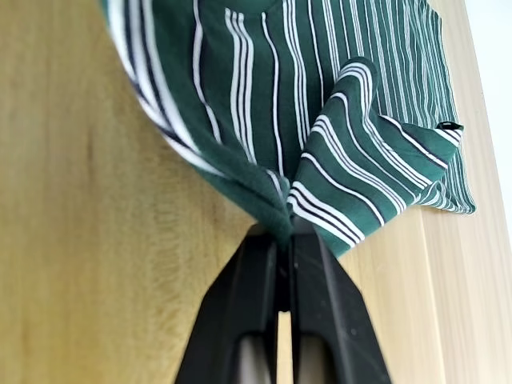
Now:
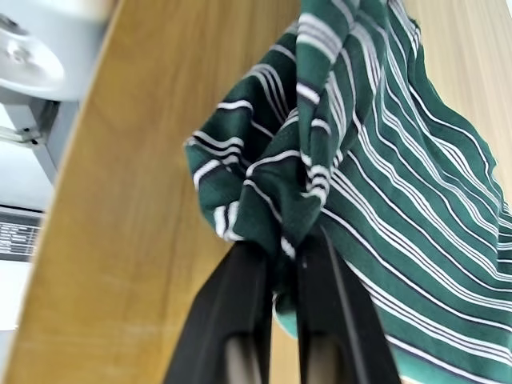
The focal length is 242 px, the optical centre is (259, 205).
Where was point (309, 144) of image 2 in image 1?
moved
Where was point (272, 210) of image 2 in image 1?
moved
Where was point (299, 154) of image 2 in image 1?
moved
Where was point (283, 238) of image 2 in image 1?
moved
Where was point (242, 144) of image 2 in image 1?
moved
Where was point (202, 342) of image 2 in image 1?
on the gripper
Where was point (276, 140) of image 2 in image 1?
moved
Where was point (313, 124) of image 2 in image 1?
moved
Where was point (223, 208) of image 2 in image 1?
moved
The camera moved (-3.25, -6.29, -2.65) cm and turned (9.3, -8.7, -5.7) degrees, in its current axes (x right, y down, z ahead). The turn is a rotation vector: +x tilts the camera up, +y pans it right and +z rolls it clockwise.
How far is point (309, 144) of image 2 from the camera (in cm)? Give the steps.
In image 1: it moved, so can't triangulate
Depth ≈ 9.0 cm
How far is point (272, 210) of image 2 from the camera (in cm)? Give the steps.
In image 1: it moved, so can't triangulate
Depth ≈ 7.8 cm
